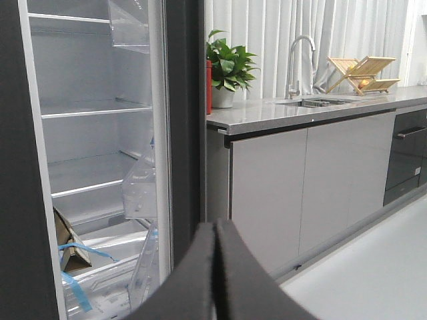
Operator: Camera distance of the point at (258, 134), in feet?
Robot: 4.4 ft
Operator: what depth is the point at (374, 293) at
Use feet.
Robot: 5.5 ft
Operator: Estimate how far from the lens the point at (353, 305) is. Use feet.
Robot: 5.2 ft
